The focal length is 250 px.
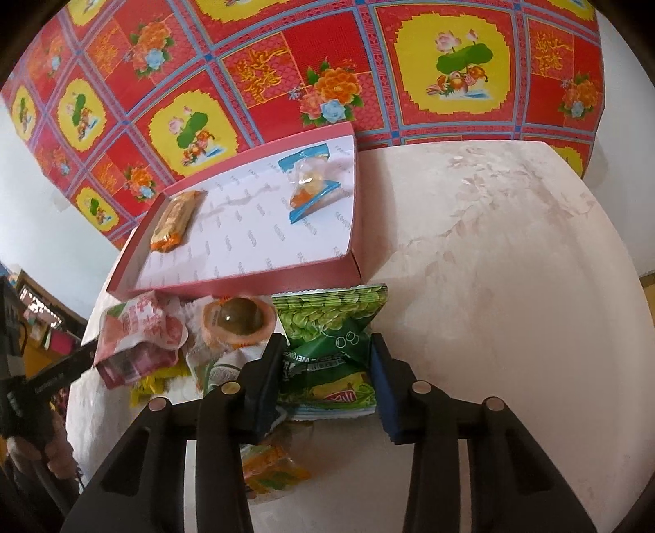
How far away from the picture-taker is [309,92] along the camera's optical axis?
7.72 inches

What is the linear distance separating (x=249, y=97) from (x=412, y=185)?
7.13 inches

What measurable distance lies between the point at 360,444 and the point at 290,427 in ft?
0.125

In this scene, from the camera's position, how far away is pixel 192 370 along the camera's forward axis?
0.453 ft

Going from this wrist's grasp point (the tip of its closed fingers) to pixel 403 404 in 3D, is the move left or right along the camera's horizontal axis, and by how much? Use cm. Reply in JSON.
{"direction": "right", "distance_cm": 2.2}

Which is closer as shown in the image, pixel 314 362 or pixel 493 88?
pixel 314 362

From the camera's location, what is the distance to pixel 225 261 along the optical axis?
0.667 ft

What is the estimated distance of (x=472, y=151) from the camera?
0.622ft

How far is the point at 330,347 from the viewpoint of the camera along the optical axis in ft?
0.323

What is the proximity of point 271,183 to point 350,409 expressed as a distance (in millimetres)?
227

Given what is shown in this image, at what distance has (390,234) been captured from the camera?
168 mm

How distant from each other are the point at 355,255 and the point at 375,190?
92mm

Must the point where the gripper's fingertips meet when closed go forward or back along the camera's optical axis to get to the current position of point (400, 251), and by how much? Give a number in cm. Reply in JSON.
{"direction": "forward", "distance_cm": 2.8}

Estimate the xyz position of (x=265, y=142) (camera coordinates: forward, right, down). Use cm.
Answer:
(24.5, -6.9, -14.6)

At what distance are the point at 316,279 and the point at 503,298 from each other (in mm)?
110

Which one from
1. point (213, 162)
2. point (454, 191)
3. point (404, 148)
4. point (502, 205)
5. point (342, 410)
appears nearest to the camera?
point (342, 410)

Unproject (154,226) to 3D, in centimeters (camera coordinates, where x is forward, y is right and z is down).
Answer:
(28.2, -23.8, -6.7)

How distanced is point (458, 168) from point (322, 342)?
0.185 meters

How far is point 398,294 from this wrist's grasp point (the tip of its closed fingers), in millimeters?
49

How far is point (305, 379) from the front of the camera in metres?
0.100

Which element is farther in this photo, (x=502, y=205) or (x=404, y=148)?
(x=404, y=148)

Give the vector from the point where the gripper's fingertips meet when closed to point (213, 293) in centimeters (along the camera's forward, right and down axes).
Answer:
(3.4, -8.1, -2.3)

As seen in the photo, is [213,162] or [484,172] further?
[213,162]

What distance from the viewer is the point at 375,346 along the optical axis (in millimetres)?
99

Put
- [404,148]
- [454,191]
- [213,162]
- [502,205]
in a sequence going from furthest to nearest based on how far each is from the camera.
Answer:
[213,162], [404,148], [454,191], [502,205]

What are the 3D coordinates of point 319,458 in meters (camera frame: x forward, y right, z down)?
(0.103, -0.005, 0.093)

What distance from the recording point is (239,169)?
273 mm
